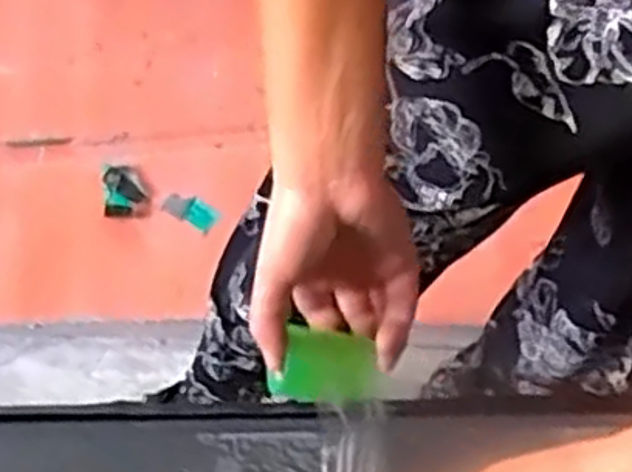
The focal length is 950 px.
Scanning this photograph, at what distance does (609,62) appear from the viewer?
0.51 metres

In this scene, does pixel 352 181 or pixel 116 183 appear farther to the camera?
pixel 116 183

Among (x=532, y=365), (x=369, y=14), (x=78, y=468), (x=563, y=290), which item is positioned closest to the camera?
(x=78, y=468)

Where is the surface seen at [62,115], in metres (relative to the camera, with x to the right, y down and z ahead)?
(-0.395, -0.188, 1.477)

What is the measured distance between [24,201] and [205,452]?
41.02 inches

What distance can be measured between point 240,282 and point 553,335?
0.28 m

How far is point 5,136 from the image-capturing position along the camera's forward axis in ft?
4.73

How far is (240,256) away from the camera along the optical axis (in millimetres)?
896

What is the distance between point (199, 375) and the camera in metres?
1.07

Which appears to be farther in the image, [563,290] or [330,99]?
[563,290]

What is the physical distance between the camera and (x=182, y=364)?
1.28m

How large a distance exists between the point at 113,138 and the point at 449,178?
3.019 ft

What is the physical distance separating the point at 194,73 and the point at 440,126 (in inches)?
37.31

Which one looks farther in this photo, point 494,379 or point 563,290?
point 494,379

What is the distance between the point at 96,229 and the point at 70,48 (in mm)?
337

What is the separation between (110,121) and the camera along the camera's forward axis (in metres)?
1.47

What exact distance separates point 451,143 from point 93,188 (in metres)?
0.89

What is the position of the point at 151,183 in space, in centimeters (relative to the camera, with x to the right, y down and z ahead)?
(-24.5, -7.8, 140.9)

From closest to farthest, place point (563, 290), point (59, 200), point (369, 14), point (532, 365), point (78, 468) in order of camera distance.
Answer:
point (78, 468) → point (369, 14) → point (563, 290) → point (532, 365) → point (59, 200)

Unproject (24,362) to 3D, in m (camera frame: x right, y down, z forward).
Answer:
(-0.402, 0.174, 1.276)

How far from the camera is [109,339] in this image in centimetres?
130.8

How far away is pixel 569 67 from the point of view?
52.3 centimetres

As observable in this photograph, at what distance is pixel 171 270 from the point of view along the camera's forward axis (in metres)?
1.37
